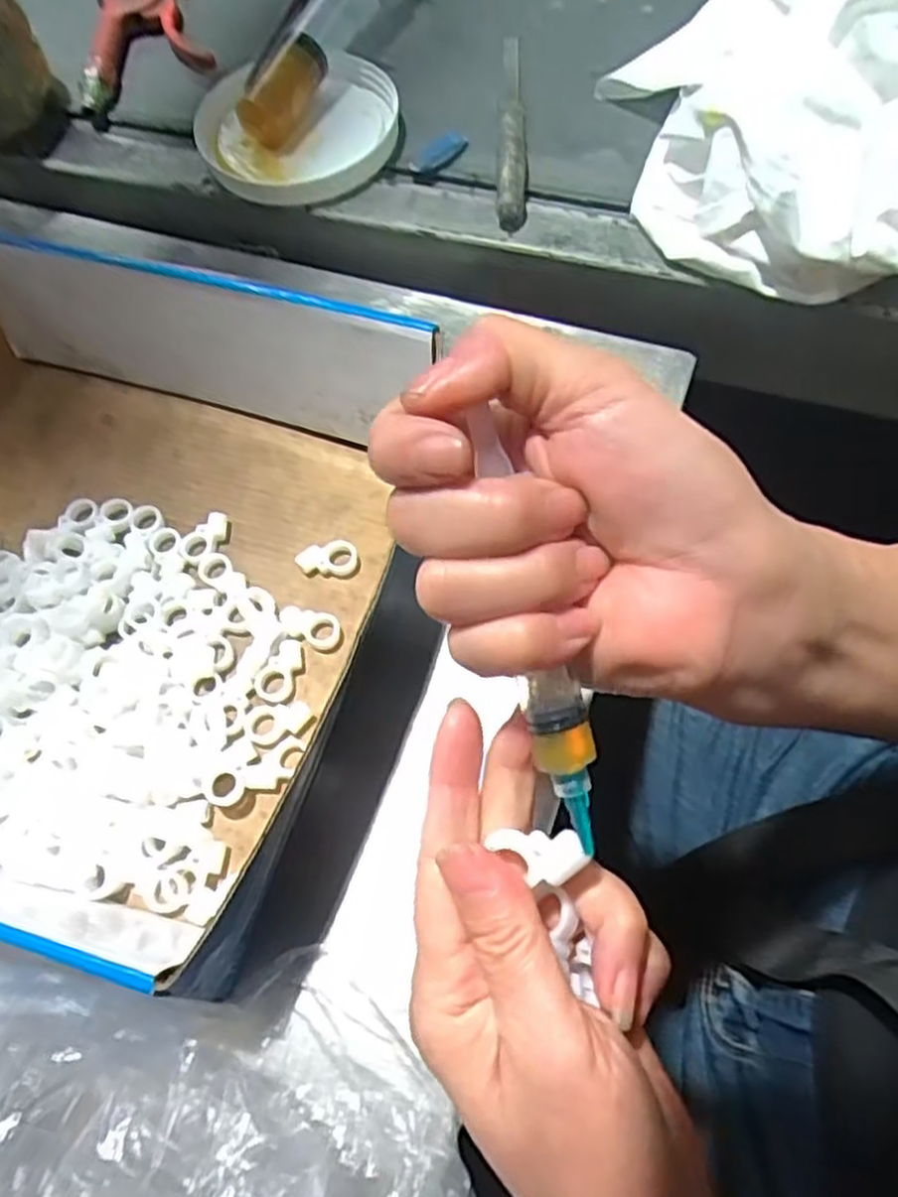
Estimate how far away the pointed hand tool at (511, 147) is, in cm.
47.7
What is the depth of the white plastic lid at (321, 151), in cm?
48.6
